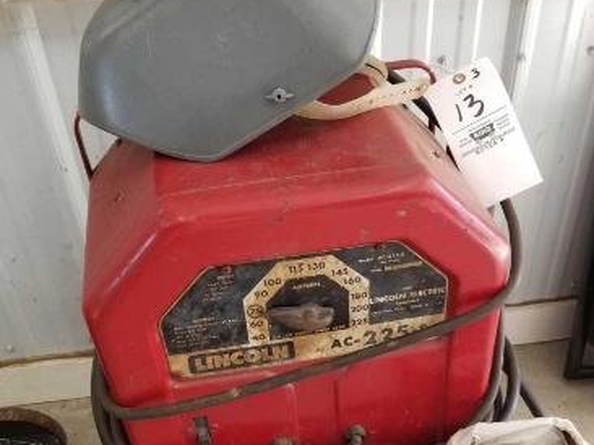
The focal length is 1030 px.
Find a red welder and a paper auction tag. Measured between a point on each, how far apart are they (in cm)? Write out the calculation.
Red welder: at (288, 319), depth ≈ 102.7 cm
Paper auction tag: at (484, 132), depth ≈ 113.6 cm
Gap in the image plane ≈ 29.9 cm
Depth gap = 113.6 - 102.7 = 10.9 cm
Total distance = √(gap in the image plane² + depth gap²) = √(29.9² + 10.9²) = 31.8 cm
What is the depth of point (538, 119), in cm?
142.0
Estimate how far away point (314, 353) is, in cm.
107.8
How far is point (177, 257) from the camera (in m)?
0.965
